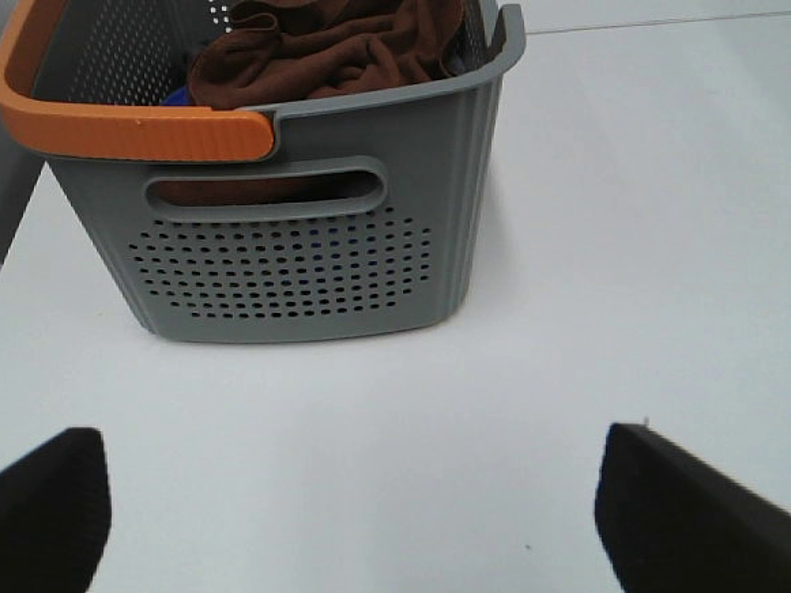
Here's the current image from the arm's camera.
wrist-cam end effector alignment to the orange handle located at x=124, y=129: left by 3.9 inches; up by 1.4 inches
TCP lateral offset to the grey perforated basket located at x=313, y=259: left by 0.7 inches
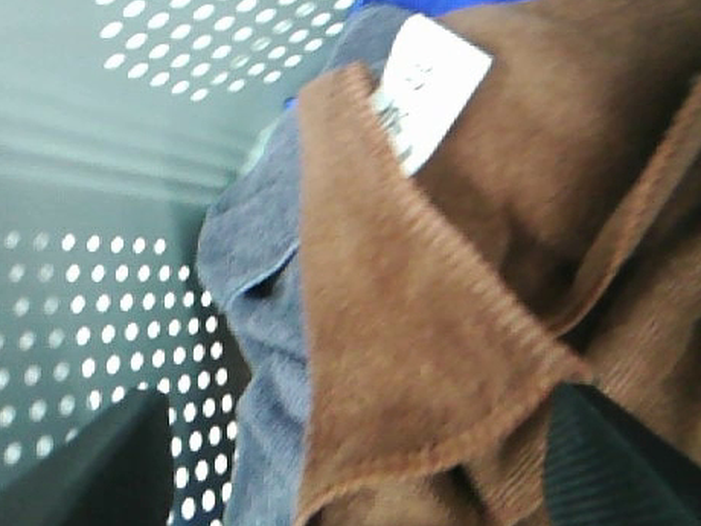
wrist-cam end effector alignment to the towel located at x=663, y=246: right by 2.5 inches; up by 0.6 inches
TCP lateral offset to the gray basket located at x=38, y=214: left by 3.9 inches
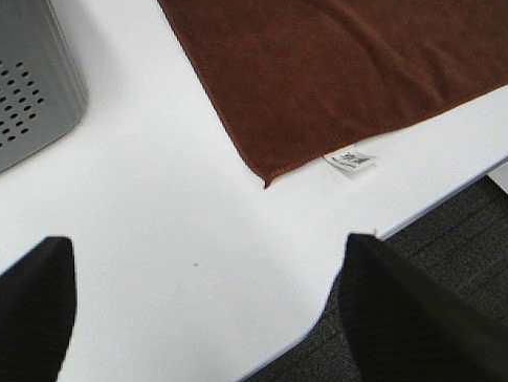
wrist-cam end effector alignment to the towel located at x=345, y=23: right by 5.0 inches; up by 0.1 inches
